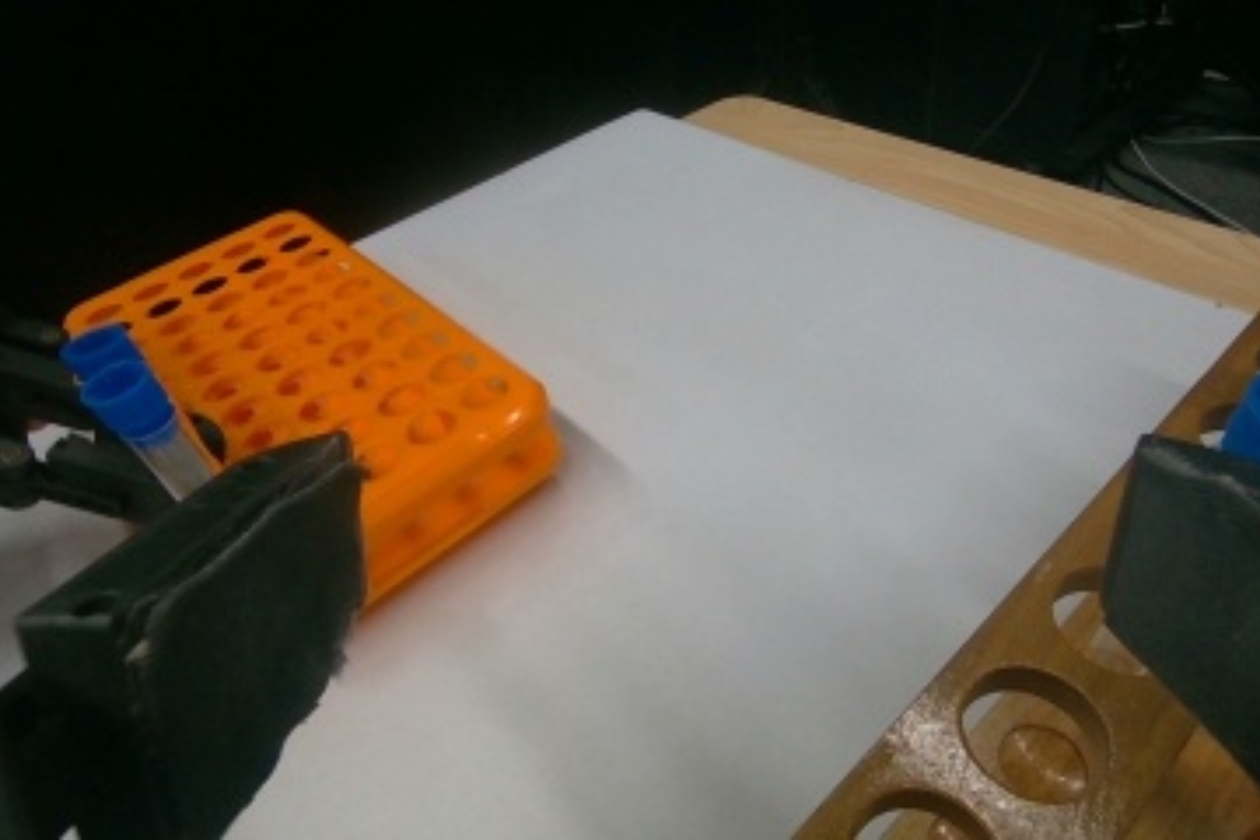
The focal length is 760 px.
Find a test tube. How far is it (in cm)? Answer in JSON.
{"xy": [127, 397], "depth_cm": 18.3}
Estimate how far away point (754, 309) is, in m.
0.369
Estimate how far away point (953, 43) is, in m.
1.340
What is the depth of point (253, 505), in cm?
7.0
